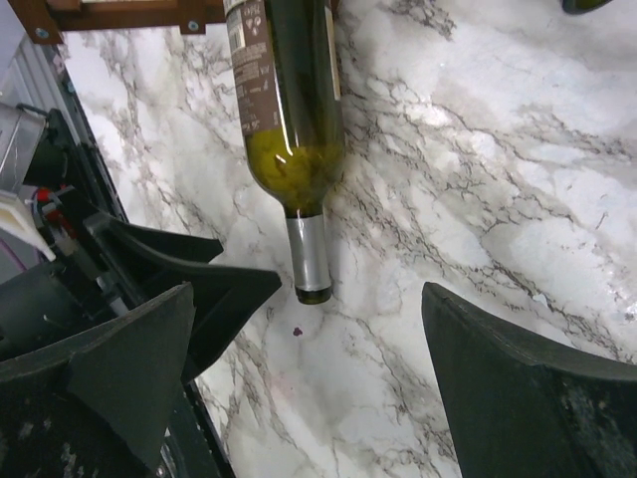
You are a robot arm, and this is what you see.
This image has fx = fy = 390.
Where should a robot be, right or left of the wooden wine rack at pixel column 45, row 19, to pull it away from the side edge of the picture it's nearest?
right
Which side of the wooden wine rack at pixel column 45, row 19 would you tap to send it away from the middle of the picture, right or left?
right
